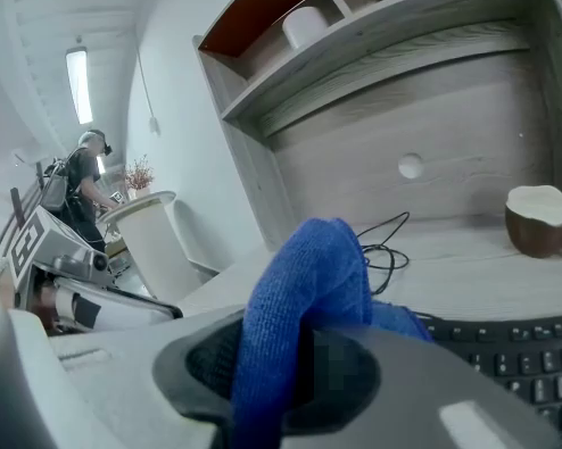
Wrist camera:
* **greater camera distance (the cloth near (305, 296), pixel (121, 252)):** pixel (121, 252)
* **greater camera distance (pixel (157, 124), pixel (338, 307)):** pixel (157, 124)
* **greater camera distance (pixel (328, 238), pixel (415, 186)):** pixel (415, 186)
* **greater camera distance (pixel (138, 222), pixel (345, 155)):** pixel (138, 222)
